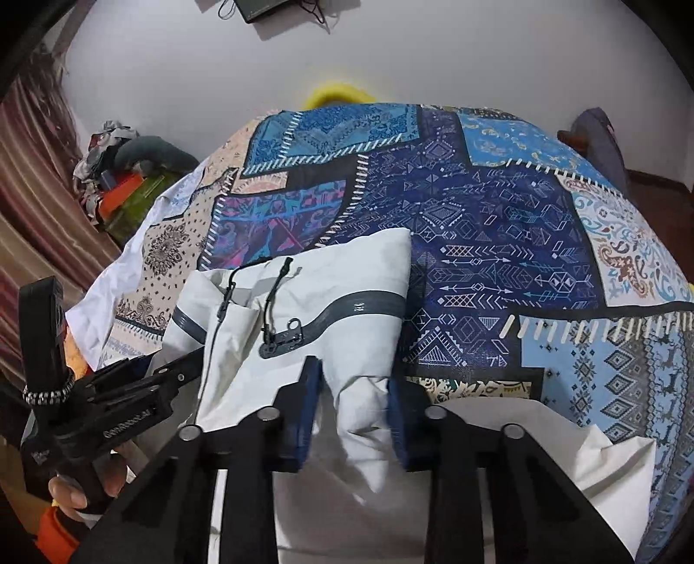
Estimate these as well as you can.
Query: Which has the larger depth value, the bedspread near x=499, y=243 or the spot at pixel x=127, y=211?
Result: the spot at pixel x=127, y=211
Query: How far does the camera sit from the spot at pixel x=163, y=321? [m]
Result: 0.292m
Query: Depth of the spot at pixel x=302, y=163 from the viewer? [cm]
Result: 31.6cm
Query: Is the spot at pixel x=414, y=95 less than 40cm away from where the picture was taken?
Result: no
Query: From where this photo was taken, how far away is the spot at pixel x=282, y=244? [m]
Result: 0.281m
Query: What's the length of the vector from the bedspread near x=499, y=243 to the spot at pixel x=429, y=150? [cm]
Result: 14.3cm
